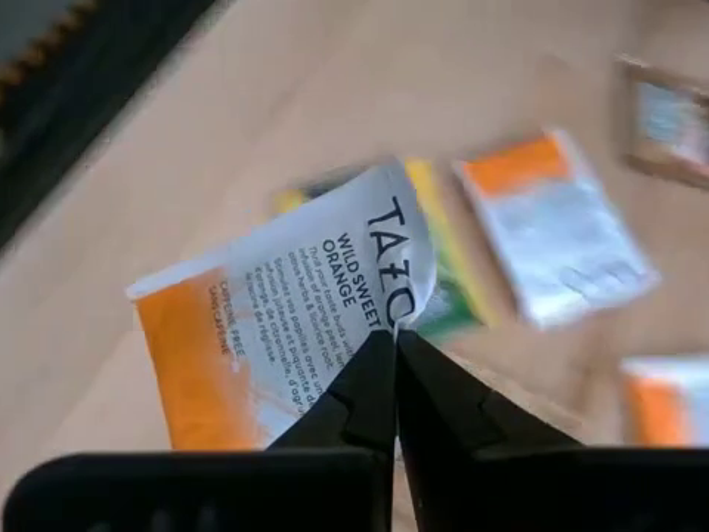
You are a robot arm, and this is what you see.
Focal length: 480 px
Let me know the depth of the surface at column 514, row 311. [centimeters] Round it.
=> About 20 centimeters
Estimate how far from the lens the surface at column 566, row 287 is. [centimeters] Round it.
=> About 20 centimeters
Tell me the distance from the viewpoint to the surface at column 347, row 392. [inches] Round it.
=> About 3 inches
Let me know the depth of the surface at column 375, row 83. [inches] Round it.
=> About 9 inches
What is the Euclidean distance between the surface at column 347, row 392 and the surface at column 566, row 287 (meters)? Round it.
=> About 0.16 meters
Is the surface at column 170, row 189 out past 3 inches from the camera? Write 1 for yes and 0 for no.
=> 1
